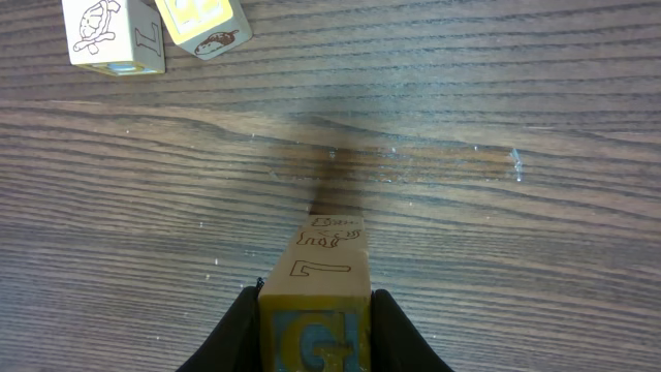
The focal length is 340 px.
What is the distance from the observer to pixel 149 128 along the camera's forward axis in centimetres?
18.3

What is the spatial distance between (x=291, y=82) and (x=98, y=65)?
91 millimetres

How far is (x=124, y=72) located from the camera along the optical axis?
17.5 cm

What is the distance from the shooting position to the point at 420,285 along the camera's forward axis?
183mm

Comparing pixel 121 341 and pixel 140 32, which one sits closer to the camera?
pixel 140 32

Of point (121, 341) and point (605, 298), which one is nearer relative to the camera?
point (605, 298)

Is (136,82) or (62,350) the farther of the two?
(62,350)

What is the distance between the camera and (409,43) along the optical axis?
16.8 cm

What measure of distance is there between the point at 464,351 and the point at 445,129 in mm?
124

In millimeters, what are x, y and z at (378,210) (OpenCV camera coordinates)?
(27, 14, 180)

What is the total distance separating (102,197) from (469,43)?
0.215m

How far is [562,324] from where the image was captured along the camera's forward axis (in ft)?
0.592

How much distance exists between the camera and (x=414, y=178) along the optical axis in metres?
0.176

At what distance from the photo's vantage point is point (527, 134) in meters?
0.170

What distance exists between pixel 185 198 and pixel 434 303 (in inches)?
5.89

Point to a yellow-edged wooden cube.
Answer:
(316, 274)

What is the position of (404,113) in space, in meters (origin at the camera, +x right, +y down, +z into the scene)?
(0.040, -0.037, 0.173)

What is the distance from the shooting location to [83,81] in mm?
182
